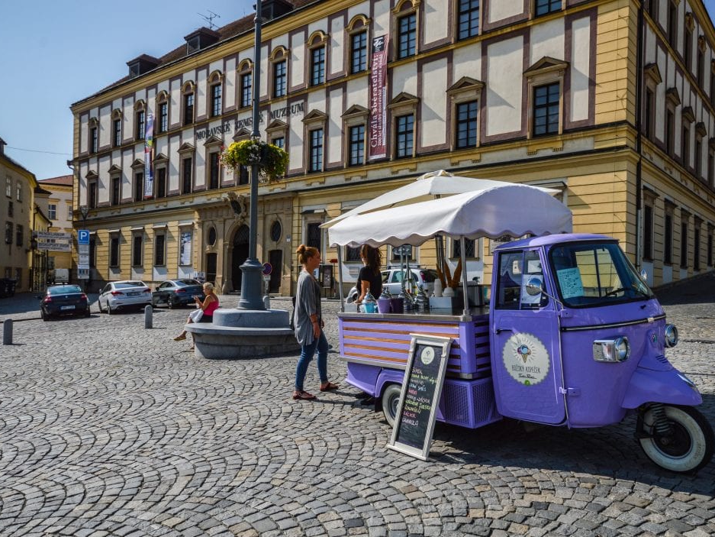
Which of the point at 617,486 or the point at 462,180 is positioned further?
the point at 462,180

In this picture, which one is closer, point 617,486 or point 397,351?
point 617,486

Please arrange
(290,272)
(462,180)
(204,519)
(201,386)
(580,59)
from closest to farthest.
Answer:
(204,519), (462,180), (201,386), (580,59), (290,272)

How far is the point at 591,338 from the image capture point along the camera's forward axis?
4423 millimetres

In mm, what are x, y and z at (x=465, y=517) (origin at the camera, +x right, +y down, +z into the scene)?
(721, 1665, 3763)

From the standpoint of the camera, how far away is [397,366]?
5.74 meters

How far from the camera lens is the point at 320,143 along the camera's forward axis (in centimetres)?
2999

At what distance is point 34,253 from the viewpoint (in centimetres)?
5275

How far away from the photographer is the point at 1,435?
20.0 feet

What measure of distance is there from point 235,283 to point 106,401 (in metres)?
27.6

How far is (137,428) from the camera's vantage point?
6.17m

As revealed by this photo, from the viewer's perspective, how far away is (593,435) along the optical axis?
214 inches

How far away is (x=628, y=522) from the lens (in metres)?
3.61

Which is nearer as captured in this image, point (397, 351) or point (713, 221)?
point (397, 351)

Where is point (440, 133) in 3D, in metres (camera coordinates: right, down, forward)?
(3.65, -5.92, 24.66)

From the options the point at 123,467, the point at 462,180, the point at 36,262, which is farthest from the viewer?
the point at 36,262

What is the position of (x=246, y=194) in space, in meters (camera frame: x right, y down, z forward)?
(-6.42, -4.30, 33.04)

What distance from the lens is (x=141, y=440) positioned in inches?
225

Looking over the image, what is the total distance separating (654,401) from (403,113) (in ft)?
76.6

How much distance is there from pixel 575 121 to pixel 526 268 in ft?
59.4

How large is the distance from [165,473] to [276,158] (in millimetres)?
9171

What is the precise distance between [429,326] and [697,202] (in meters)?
29.6

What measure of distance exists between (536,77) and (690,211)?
1266cm
